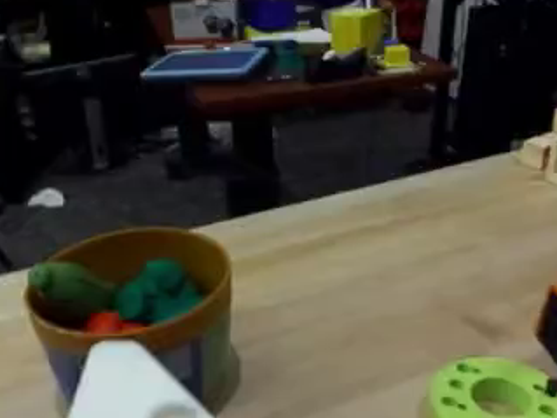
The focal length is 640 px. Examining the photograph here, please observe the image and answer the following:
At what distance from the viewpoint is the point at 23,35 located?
3575 mm

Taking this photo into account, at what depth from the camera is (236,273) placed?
614 mm

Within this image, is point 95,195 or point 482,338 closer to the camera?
point 482,338

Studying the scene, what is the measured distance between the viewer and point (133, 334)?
1.218ft

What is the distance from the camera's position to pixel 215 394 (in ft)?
1.441

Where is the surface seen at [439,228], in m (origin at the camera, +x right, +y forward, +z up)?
(0.170, 0.682, -0.021)

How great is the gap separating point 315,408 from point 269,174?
1.330 m

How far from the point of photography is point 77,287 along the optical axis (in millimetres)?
429

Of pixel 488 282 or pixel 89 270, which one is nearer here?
pixel 89 270

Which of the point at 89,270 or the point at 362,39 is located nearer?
the point at 89,270

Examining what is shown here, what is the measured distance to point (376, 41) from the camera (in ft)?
6.005

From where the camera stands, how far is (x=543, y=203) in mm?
723

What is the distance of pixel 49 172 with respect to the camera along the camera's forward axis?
3218 mm

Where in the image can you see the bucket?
[138,324]

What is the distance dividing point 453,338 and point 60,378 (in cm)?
30.0

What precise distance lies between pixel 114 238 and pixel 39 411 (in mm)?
138

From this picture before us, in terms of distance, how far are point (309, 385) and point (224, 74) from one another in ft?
4.218

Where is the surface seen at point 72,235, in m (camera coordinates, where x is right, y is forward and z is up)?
(-0.840, 2.558, -0.107)
